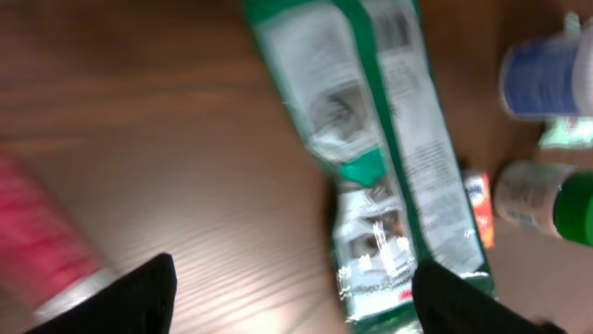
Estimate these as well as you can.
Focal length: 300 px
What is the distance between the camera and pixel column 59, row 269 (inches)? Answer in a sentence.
Pixel column 59, row 269 has a depth from the camera of 7.6 in.
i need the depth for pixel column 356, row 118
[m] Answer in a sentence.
Pixel column 356, row 118 appears at a camera distance of 0.217 m.
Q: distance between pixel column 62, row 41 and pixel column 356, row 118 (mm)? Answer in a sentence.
The distance of pixel column 62, row 41 from pixel column 356, row 118 is about 190 mm.
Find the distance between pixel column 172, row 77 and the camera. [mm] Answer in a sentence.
The distance between the lens and pixel column 172, row 77 is 200 mm.
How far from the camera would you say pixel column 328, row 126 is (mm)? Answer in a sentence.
Seen from the camera, pixel column 328, row 126 lies at a depth of 209 mm.
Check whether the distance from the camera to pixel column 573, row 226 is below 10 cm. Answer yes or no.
no
